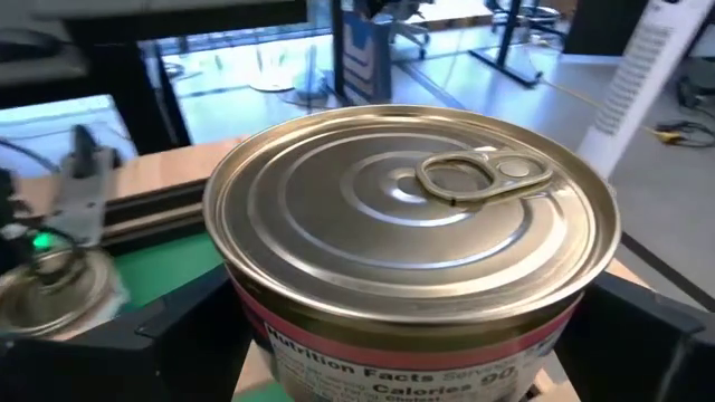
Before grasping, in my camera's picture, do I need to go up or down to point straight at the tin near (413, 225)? up
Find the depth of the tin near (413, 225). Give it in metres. 0.075
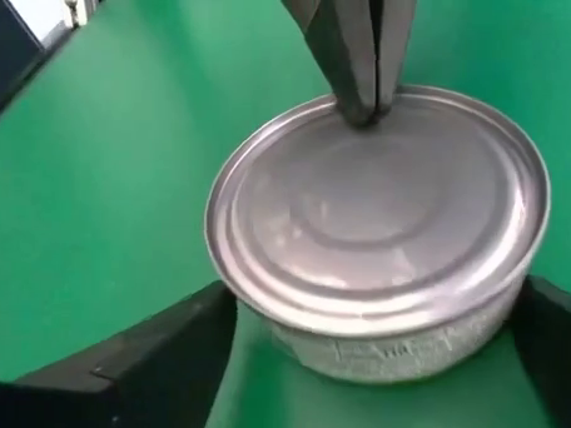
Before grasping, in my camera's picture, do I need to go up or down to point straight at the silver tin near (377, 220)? up
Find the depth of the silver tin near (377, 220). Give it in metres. 0.096
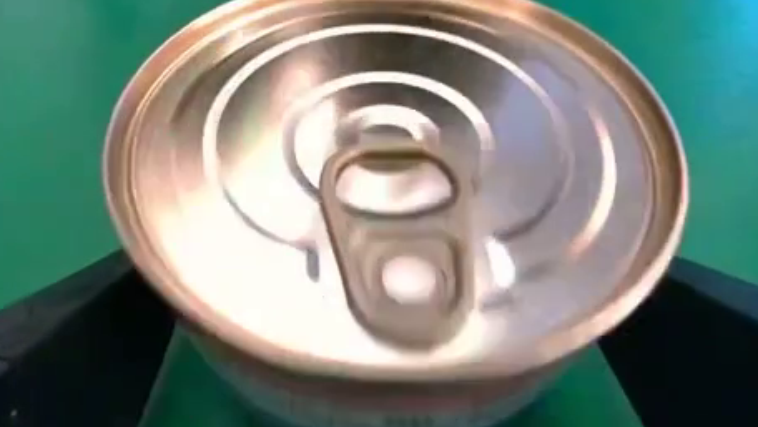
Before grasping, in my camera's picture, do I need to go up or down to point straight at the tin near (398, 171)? up
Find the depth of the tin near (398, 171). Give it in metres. 0.085
